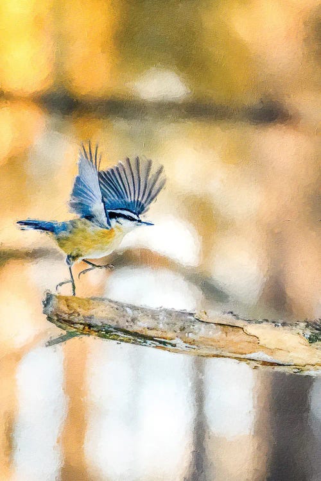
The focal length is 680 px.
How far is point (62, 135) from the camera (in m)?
0.547
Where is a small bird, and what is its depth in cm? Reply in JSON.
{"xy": [101, 208], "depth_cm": 53.3}
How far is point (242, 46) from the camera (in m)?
0.554
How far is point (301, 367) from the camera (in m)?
0.525
